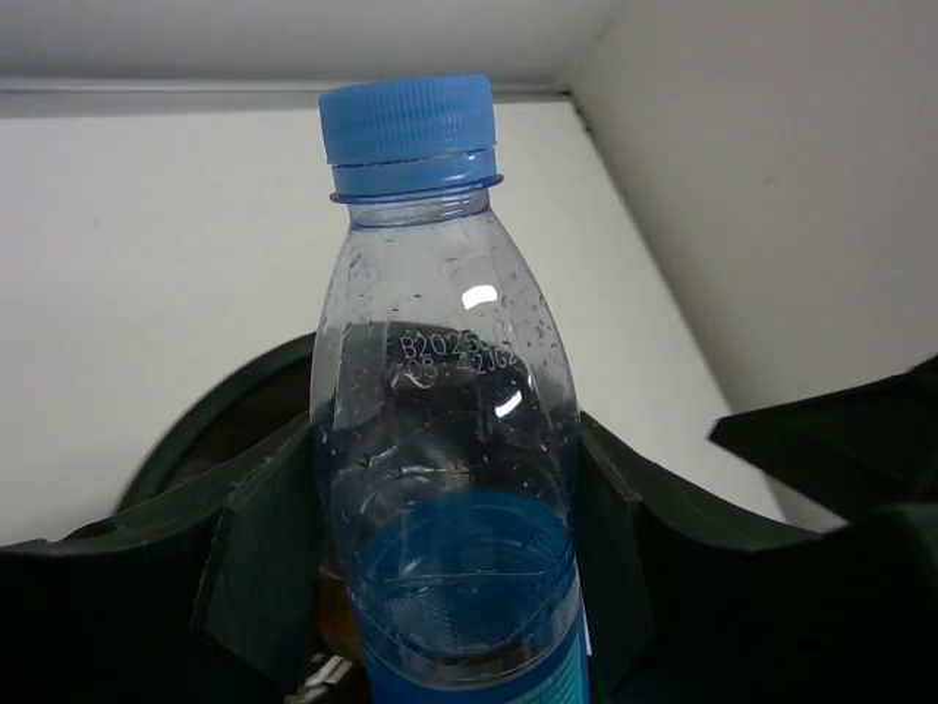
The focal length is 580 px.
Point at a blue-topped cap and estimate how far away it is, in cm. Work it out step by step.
Position in the image: (405, 135)
Endpoints: (325, 145), (493, 126)
Apparent size = √((493 − 325)² + (145 − 126)²) = 169 px
Real size ≈ 3.0 cm
Depth = focal length × real size ÷ apparent size = 580 × 3.0 ÷ 169 = 10.3 cm
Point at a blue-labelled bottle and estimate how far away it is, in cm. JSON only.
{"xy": [444, 404], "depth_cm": 10.4}
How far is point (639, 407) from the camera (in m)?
0.606
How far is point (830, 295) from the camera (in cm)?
61.9
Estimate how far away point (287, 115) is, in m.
0.515
